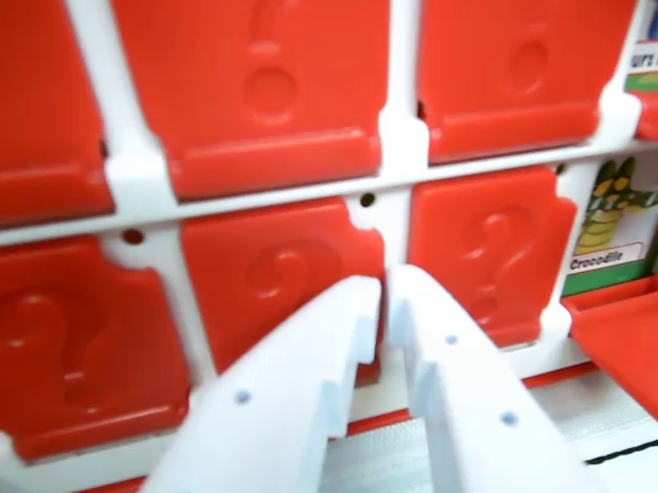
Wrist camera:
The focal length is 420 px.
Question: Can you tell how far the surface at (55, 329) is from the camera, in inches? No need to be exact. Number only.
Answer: 2

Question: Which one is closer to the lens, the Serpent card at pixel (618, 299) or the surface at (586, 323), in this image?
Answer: can't see any Serpent card

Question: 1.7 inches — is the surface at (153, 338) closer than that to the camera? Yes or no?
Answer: no

